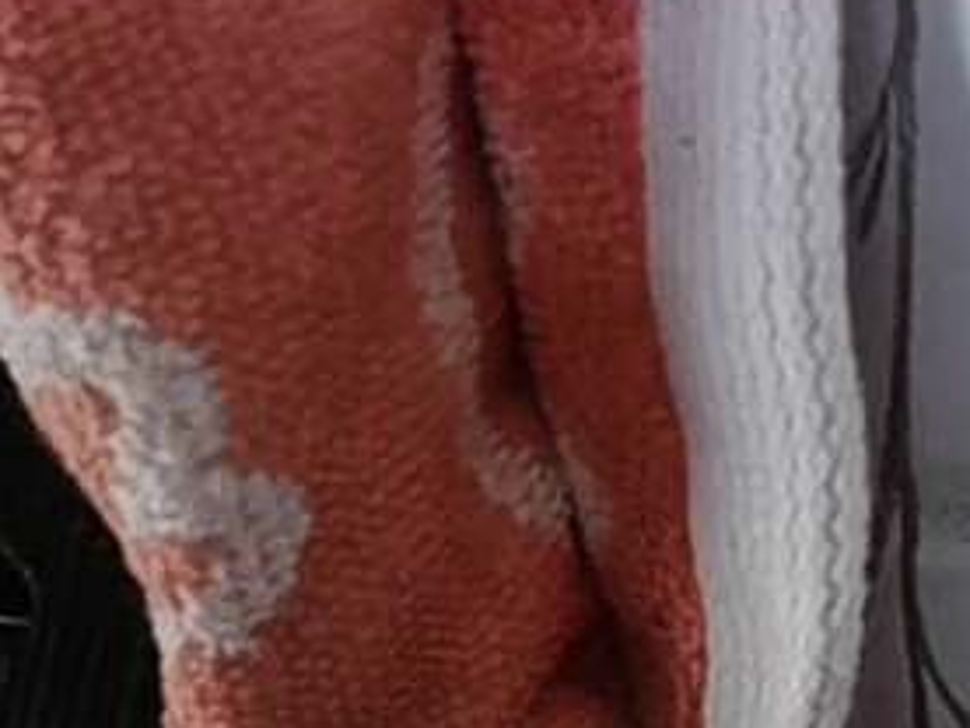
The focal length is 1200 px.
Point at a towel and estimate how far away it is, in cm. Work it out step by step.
Location: (355, 110)
Endpoints: (5, 358), (845, 314)
Span in pixels = sqrt((845 - 5)^2 + (358 - 314)^2) = 841 px
Physical span: about 4.6 cm
Depth = focal length * physical span / span in pixels = 1200 * 4.6 / 841 = 6.6 cm
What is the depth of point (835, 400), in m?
0.06
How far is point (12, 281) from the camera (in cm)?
6.0
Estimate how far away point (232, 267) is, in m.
0.06
